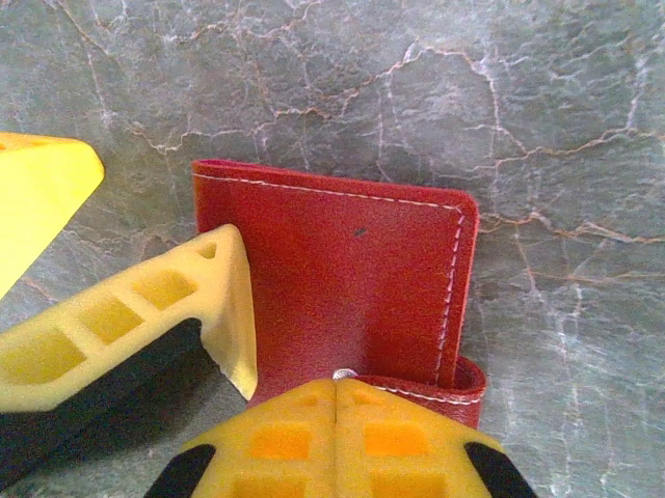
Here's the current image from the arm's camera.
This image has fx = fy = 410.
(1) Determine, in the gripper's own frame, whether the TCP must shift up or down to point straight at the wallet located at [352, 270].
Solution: Up.
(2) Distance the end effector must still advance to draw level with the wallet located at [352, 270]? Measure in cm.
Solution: 2.0 cm.
